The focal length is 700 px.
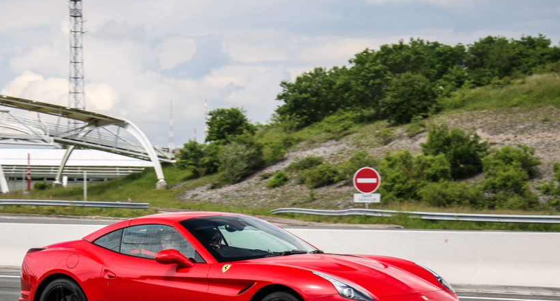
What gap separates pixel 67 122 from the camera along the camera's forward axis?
56.9m

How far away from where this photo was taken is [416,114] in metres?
53.0

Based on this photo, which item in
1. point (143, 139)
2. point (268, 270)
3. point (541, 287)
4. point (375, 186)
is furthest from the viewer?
point (143, 139)

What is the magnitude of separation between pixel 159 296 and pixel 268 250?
106cm

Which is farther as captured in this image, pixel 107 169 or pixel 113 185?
pixel 107 169

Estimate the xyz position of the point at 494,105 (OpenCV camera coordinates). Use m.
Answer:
(15.34, -3.19, 50.95)

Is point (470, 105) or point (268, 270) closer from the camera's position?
point (268, 270)

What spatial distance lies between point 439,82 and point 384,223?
5180cm

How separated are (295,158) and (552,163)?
19206 millimetres

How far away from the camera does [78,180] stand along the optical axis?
75.1m

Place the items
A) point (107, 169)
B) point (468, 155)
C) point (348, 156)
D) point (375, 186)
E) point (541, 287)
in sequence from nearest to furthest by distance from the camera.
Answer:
point (541, 287) < point (375, 186) < point (468, 155) < point (348, 156) < point (107, 169)

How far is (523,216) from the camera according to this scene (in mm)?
23847

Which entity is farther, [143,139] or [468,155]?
[143,139]

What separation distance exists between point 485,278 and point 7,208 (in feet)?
96.2

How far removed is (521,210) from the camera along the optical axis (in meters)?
32.0

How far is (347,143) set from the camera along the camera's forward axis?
172 feet

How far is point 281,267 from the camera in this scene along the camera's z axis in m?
5.69

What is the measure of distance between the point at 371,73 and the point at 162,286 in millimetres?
60567

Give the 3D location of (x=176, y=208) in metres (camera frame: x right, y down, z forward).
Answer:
(-5.52, 3.10, 37.26)

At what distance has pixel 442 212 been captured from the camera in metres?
27.3

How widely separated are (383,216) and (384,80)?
3811 cm

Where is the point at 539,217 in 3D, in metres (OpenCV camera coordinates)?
(8.55, 2.22, 23.47)

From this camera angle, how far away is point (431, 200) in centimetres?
3480
